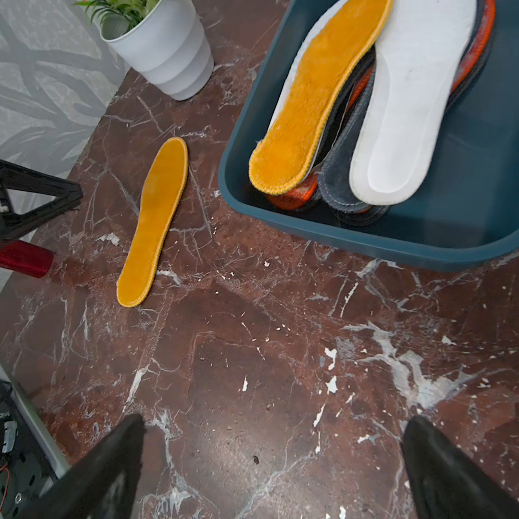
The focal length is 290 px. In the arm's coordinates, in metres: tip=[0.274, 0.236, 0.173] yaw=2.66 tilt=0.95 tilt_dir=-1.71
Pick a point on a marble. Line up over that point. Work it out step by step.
Marble: at (288, 344)
Where the gripper would land: (360, 410)
Offset right in the picture ≈ -0.060 m
Offset up in the picture ≈ 0.050 m
Picture right, in the arm's axes = (cos(yaw), sin(yaw)) = (cos(2.66), sin(2.66)) = (-0.886, 0.463)
Picture up, in the arm's axes = (-sin(yaw), cos(yaw)) = (-0.463, -0.886)
Move = offset right · picture right + offset up · picture up = -0.060 · (-0.886, 0.463) + 0.050 · (-0.463, -0.886) = (0.030, -0.072) m
Goal = tip + move = (0.274, 0.236) + (0.030, -0.072) = (0.304, 0.164) m
Length of the move = √(0.030² + (-0.072)²) = 0.078 m
Lined up before moving (within 0.02 m)? 0.078 ≥ 0.02, so no
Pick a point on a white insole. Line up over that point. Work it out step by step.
White insole: at (424, 38)
Where the gripper would land: (360, 410)
Offset right in the picture ≈ 0.094 m
Offset up in the picture ≈ 0.275 m
Picture right, in the arm's axes = (cos(yaw), sin(yaw)) = (cos(2.66), sin(2.66)) = (-0.886, 0.463)
Picture up, in the arm's axes = (-sin(yaw), cos(yaw)) = (-0.463, -0.886)
Move = offset right · picture right + offset up · picture up = 0.094 · (-0.886, 0.463) + 0.275 · (-0.463, -0.886) = (-0.211, -0.200) m
Goal = tip + move = (0.274, 0.236) + (-0.211, -0.200) = (0.063, 0.036) m
Length of the move = √((-0.211)² + (-0.200)²) = 0.291 m
Lined up before moving (within 0.02 m)? 0.291 ≥ 0.02, so no
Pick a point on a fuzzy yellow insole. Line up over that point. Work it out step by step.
Fuzzy yellow insole: at (164, 184)
Where the gripper would land: (360, 410)
Offset right in the picture ≈ -0.238 m
Offset up in the picture ≈ 0.264 m
Picture right, in the arm's axes = (cos(yaw), sin(yaw)) = (cos(2.66), sin(2.66)) = (-0.886, 0.463)
Picture up, in the arm's axes = (-sin(yaw), cos(yaw)) = (-0.463, -0.886)
Move = offset right · picture right + offset up · picture up = -0.238 · (-0.886, 0.463) + 0.264 · (-0.463, -0.886) = (0.089, -0.344) m
Goal = tip + move = (0.274, 0.236) + (0.089, -0.344) = (0.363, -0.108) m
Length of the move = √(0.089² + (-0.344)²) = 0.355 m
Lined up before moving (within 0.02 m)? 0.355 ≥ 0.02, so no
